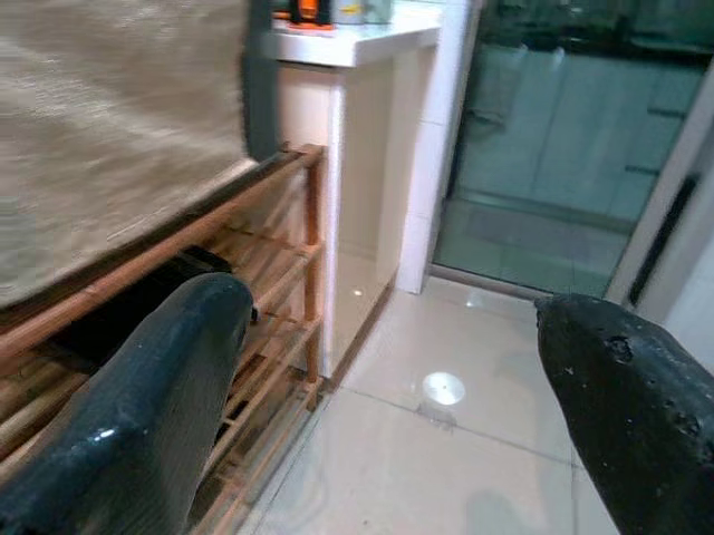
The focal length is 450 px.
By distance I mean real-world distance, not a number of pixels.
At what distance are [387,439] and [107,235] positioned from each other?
734mm

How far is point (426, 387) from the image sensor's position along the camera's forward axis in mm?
1051

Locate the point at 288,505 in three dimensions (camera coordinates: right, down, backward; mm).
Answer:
(-128, 448, -819)

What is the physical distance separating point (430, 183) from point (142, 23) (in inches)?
34.86

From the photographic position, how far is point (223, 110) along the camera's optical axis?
0.487 metres

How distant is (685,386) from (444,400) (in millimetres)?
1020

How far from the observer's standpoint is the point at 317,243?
0.806m

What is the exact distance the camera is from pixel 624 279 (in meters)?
1.225

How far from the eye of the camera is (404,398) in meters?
1.023

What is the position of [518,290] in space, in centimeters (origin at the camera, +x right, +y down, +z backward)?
(48.1, 8.7, -135.0)

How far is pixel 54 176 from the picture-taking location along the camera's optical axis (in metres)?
0.332

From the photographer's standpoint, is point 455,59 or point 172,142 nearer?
point 172,142

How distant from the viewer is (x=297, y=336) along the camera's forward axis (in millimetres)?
870

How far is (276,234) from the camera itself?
0.809 m

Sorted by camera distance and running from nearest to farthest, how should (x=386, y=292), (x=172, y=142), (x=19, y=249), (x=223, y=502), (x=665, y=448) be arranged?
(x=665, y=448)
(x=19, y=249)
(x=172, y=142)
(x=223, y=502)
(x=386, y=292)

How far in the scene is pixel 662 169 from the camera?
3.571 feet

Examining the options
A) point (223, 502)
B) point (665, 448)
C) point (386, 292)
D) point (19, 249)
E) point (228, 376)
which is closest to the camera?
point (665, 448)

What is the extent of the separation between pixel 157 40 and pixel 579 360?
16.48 inches

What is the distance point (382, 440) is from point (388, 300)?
455 mm

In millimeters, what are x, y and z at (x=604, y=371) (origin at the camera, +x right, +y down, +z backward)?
(42, 19, -76)

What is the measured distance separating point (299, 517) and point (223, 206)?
600 mm

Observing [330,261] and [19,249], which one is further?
[330,261]

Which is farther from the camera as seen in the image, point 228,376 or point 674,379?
point 228,376
